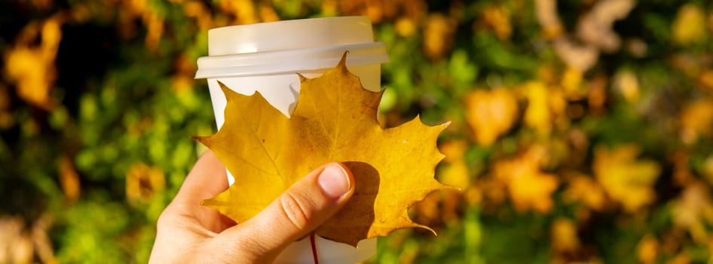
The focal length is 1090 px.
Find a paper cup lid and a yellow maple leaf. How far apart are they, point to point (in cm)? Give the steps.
Paper cup lid: pixel (290, 47), depth ~ 51.2 cm
Yellow maple leaf: pixel (320, 144), depth ~ 51.3 cm
Difference across the image ~ 4.8 cm
Depth difference = 51.3 - 51.2 = 0.1 cm
Total distance = sqrt(difference across the image**2 + depth difference**2) = sqrt(4.8**2 + 0.1**2) = 4.8 cm
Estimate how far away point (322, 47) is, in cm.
51.0
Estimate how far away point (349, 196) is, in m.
0.509
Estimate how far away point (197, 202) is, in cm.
60.3
